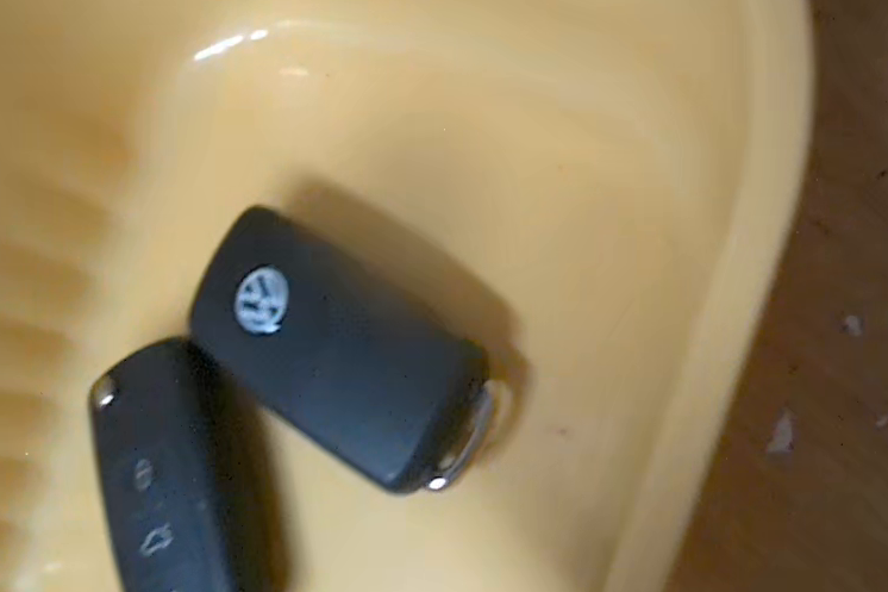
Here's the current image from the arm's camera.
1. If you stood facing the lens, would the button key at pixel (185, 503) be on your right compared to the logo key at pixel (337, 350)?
yes
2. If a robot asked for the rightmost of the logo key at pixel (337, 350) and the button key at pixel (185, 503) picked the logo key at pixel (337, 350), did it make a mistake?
no
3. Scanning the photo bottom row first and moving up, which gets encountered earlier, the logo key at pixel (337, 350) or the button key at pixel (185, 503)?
the button key
